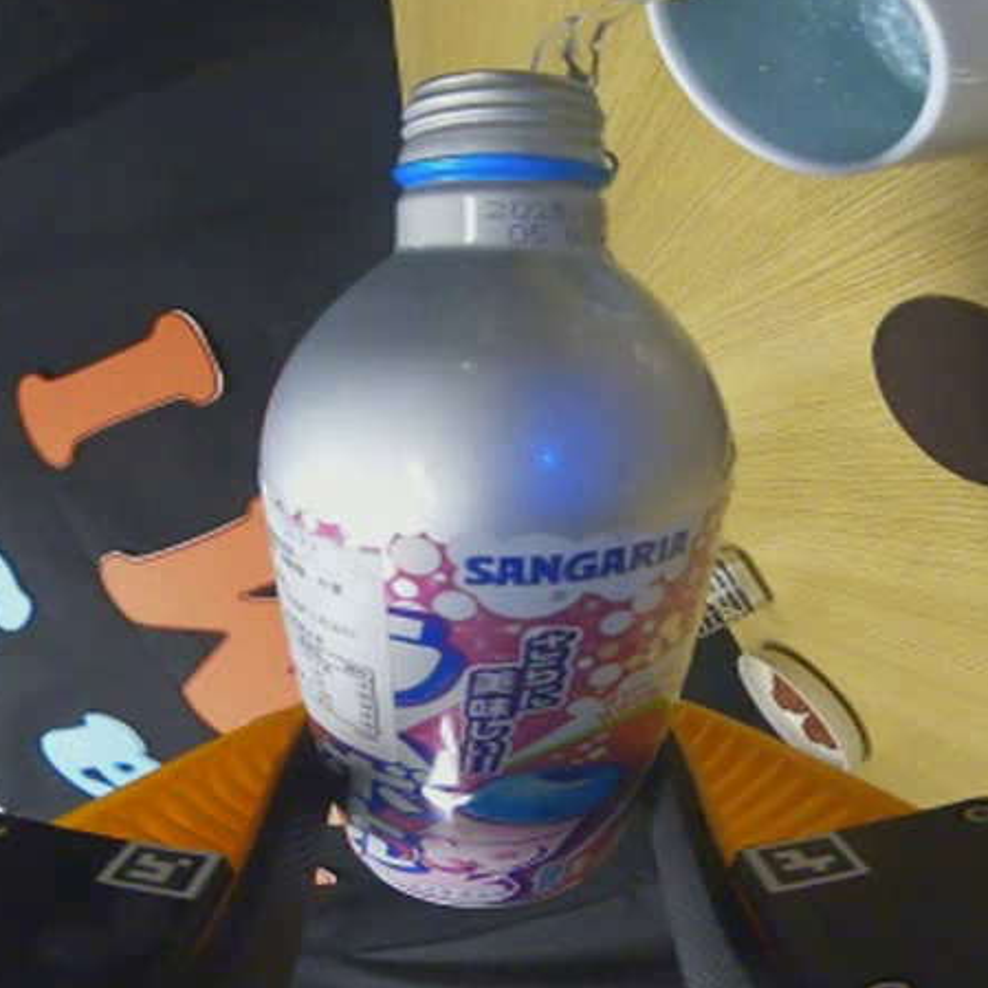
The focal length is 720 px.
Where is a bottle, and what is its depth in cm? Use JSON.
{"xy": [496, 456], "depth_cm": 7.4}
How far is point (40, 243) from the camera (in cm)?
67.6
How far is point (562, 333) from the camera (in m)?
0.079
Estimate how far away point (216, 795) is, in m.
0.098
